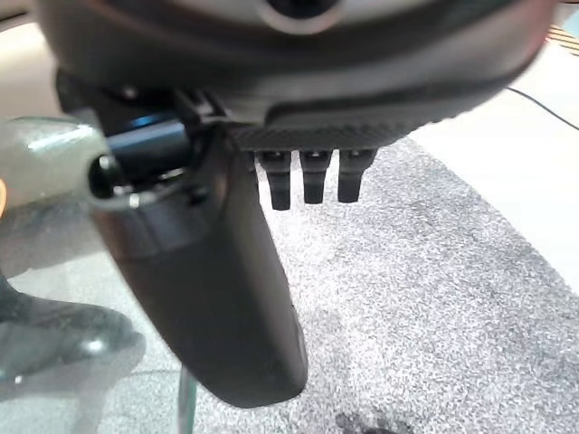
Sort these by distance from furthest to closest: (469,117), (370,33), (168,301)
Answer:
(469,117) > (168,301) > (370,33)

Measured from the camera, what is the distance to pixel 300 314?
443 mm

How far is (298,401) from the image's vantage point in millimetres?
371

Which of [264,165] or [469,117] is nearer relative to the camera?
[264,165]

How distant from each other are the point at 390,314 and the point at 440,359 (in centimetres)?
8.6

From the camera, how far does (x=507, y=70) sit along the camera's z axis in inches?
2.17

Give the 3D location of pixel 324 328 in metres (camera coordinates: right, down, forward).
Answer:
(0.058, 0.160, 0.426)

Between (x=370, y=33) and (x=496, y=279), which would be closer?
(x=370, y=33)

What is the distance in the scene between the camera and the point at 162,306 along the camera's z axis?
0.233 ft

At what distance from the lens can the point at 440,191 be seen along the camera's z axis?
1.834ft

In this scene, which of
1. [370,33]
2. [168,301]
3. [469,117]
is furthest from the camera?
[469,117]

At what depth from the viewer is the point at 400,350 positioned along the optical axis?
1.312ft

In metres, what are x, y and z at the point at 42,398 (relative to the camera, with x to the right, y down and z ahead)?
(-0.372, 0.262, 0.410)

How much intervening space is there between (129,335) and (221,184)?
1.634 feet

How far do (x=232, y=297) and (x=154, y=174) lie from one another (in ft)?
0.120

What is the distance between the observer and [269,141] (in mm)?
72

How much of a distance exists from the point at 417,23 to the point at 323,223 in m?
0.507

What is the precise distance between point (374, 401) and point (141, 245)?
412 millimetres

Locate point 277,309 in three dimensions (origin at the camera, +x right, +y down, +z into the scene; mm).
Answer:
(-3, 26, 85)

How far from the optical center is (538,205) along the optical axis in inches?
20.22

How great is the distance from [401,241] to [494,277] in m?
0.150

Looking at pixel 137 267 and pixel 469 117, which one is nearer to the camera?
pixel 137 267

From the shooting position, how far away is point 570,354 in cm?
36.6
